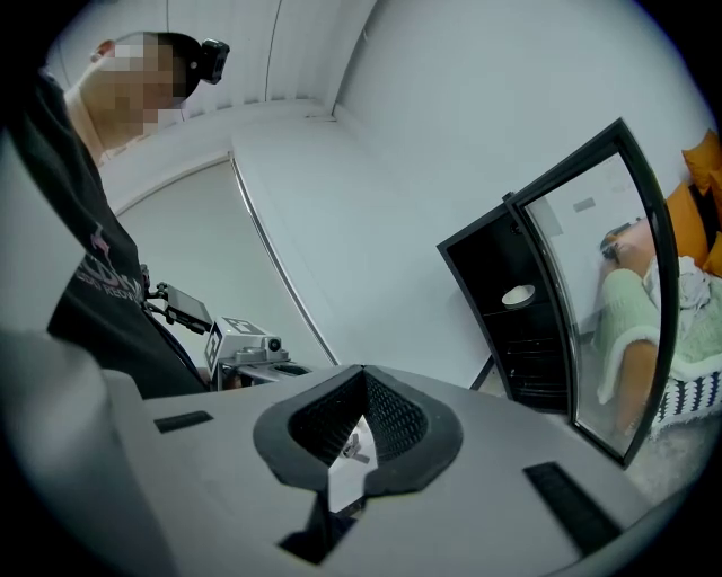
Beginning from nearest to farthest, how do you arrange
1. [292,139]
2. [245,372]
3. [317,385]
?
1. [317,385]
2. [245,372]
3. [292,139]

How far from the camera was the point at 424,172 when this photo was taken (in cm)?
109.2

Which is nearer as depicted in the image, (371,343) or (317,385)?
(317,385)

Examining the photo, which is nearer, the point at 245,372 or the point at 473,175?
the point at 245,372

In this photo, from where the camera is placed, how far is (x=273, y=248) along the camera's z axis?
2.824 ft

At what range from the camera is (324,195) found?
1.029 metres

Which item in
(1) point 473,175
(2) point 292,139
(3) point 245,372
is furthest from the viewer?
(2) point 292,139

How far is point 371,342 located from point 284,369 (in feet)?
2.354

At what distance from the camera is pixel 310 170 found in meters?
1.058

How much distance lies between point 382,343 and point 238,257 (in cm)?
92.6

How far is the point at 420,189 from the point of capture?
118.4cm

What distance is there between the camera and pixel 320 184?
3.435ft

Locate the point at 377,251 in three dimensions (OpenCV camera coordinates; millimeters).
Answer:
(85, -203, 1023)

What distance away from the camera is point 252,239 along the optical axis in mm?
858

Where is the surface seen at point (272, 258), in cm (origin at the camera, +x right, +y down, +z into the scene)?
(-49.7, -14.5, 86.2)

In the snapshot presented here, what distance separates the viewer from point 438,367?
93.0cm

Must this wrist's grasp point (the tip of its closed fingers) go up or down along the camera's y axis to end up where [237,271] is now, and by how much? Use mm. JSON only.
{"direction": "up", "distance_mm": 129}

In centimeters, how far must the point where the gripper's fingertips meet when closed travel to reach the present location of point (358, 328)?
78.9

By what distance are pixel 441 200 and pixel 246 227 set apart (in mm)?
1291

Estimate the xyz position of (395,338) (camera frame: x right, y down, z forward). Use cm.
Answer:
(17.7, 29.8, 91.2)

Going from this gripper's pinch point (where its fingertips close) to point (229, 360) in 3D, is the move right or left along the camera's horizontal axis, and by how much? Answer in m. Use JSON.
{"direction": "left", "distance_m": 0.165}

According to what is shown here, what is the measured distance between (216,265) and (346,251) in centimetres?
74.9

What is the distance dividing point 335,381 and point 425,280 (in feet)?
3.498

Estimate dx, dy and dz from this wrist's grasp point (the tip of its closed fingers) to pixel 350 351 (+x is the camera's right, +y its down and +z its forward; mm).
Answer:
(-60, 286, 732)

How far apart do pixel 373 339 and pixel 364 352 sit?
8.1 cm

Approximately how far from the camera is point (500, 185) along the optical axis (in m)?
0.713
